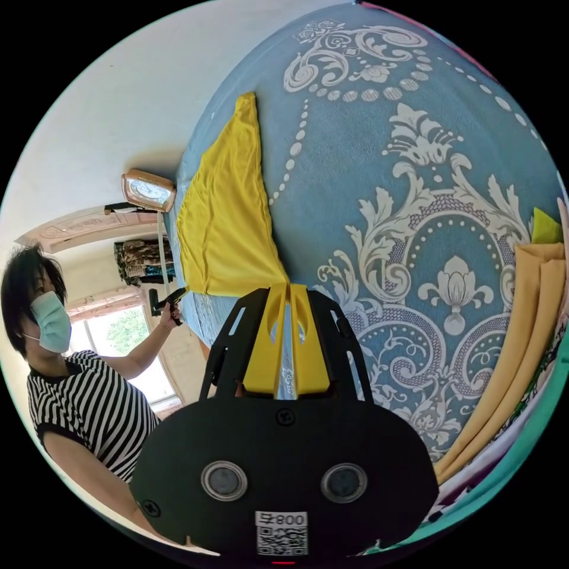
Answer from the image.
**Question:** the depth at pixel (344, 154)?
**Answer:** about 0.136 m

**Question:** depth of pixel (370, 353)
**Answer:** about 0.166 m

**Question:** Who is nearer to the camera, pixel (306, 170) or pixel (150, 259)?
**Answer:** pixel (306, 170)

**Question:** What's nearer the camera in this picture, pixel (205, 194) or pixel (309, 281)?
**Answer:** pixel (309, 281)

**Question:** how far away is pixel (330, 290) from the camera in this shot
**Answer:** about 0.192 m

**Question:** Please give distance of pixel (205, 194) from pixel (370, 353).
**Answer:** about 0.519 m

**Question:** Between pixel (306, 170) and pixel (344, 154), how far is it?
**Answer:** about 0.056 m

